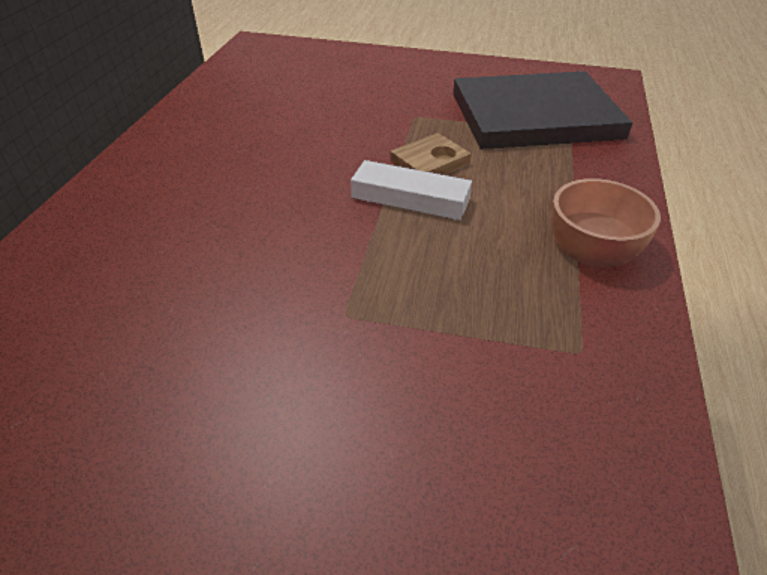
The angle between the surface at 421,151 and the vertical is 90 deg.
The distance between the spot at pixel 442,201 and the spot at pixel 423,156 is 105 mm.
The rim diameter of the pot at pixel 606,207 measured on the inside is 97 mm.
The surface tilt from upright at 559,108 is 90 deg.
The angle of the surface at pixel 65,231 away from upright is 90 deg.
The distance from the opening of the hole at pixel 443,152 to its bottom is 13 mm.
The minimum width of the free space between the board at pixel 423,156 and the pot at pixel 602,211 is 145 mm.
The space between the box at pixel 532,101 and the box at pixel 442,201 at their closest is 114 mm.
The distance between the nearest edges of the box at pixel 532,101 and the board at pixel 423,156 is 35 mm.
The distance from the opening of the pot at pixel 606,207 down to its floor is 37 mm.
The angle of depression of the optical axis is 44 deg.
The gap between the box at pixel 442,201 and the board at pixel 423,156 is 10 mm.
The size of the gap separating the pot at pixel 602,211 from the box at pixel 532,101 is 151 mm.
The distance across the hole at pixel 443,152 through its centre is 33 mm.
